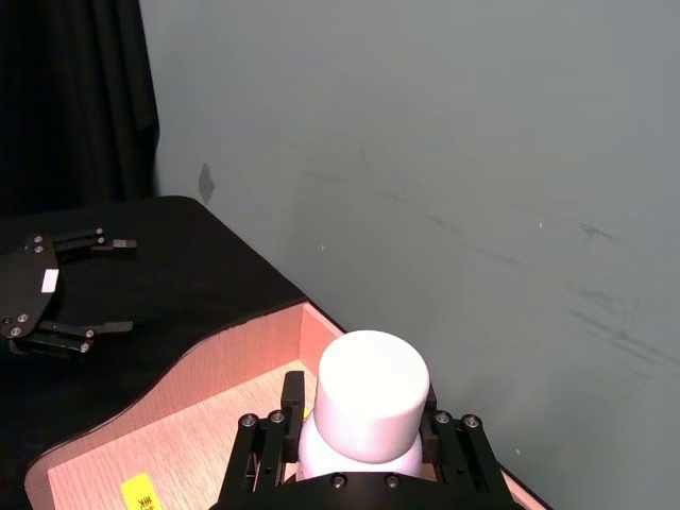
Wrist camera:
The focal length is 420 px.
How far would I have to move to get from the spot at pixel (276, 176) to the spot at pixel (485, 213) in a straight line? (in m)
0.312
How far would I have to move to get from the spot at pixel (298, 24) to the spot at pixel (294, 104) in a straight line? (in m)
0.084
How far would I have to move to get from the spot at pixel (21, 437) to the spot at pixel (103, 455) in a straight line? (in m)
0.154
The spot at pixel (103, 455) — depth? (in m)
0.245
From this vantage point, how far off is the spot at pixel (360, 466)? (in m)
0.120
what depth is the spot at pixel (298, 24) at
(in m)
0.454
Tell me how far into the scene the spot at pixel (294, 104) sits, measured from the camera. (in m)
0.494
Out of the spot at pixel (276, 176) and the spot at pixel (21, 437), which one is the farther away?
spot at pixel (276, 176)
